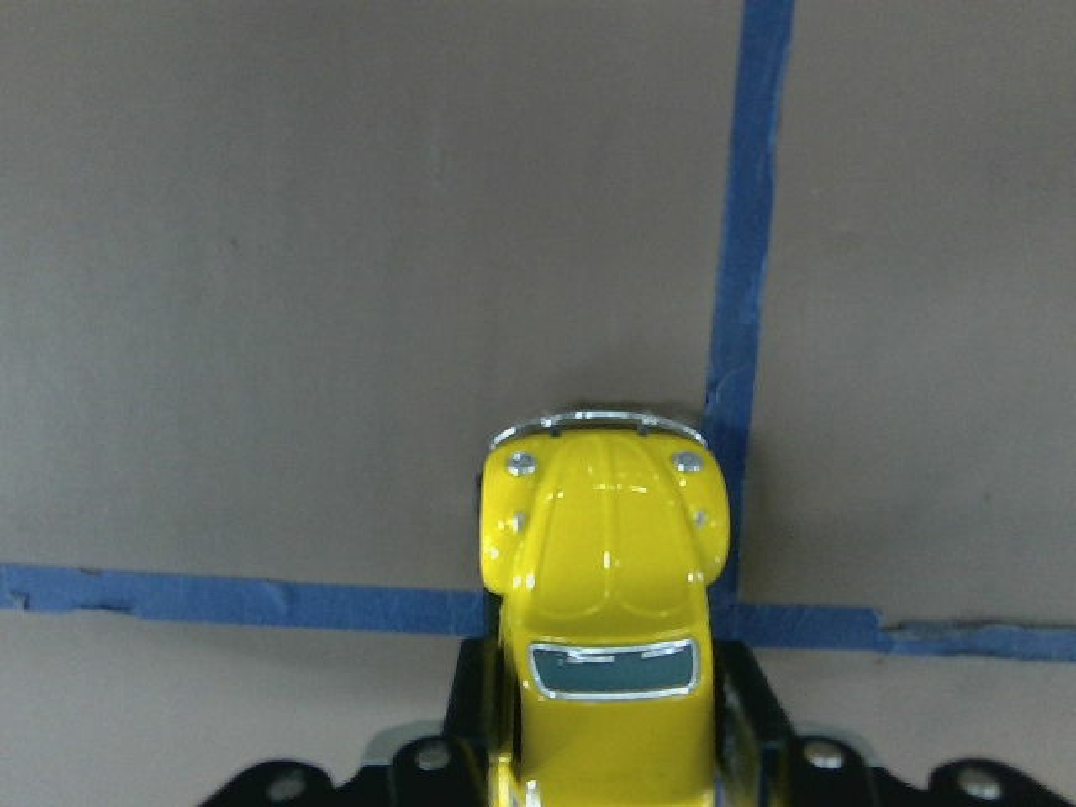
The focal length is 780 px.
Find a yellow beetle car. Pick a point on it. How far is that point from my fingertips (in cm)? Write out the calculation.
Where the fingertips would meet: pixel (603, 686), depth ≈ 16.0 cm
Yellow beetle car: pixel (602, 550), depth ≈ 13.9 cm
Ahead = object depth - fingertip depth = 13.9 - 16.0 = -2.1 cm
Right of the fingertips ≈ -0.2 cm
Down from the fingertips ≈ -3.2 cm
Straight-line distance = sqrt(ahead^2 + right^2 + down^2) = sqrt((-2.1)^2 + (-0.2)^2 + (-3.2)^2) = 3.8 cm
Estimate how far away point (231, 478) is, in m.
0.161
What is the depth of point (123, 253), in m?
0.154
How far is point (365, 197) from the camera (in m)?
0.155
